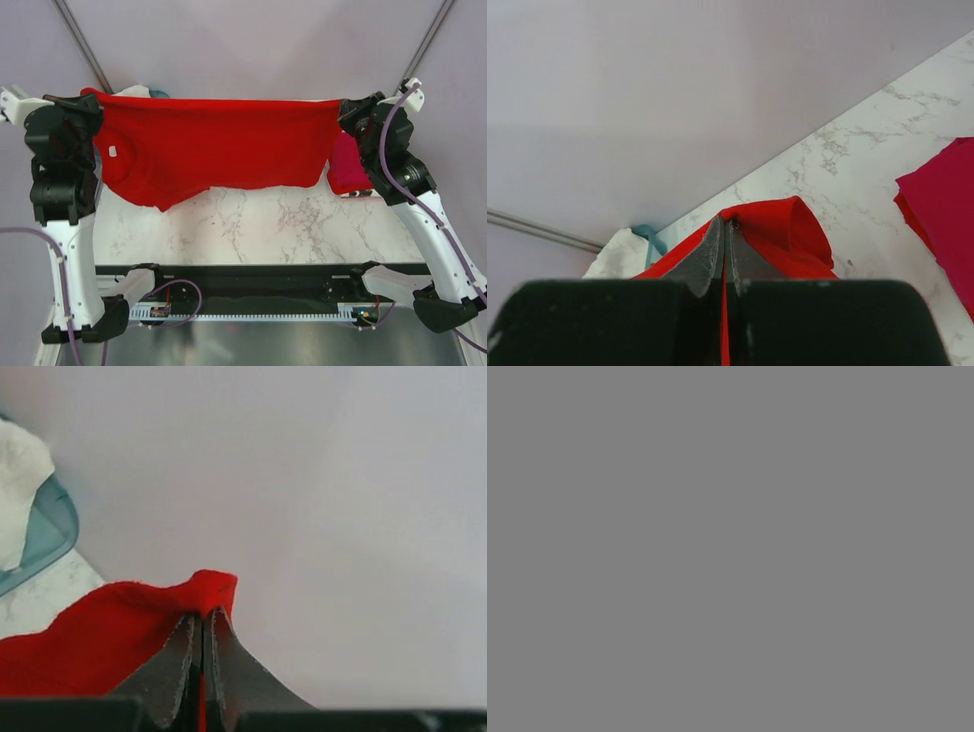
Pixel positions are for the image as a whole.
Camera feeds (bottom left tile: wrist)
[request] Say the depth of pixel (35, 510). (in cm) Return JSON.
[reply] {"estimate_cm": 70.0}
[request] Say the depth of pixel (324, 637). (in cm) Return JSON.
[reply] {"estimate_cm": 76.4}
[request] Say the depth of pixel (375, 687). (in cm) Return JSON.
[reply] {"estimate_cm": 79.7}
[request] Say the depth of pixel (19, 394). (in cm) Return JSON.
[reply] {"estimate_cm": 64.7}
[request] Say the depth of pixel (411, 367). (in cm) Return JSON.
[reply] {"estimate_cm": 52.8}
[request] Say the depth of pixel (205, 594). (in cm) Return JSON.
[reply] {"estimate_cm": 14.3}
